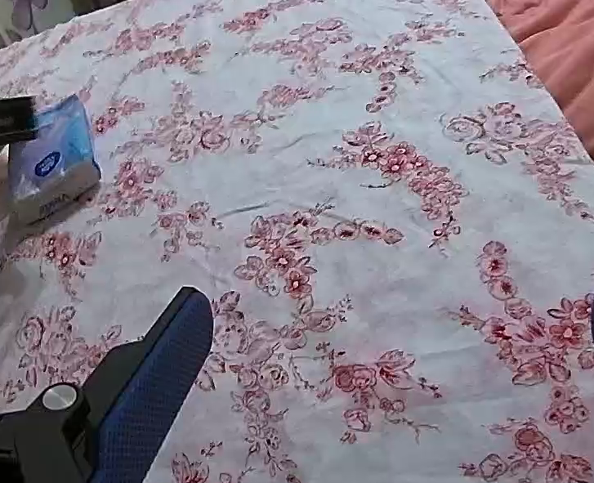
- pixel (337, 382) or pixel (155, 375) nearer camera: pixel (155, 375)
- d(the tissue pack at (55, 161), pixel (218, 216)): 100mm
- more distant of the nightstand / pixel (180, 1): no nightstand in this image
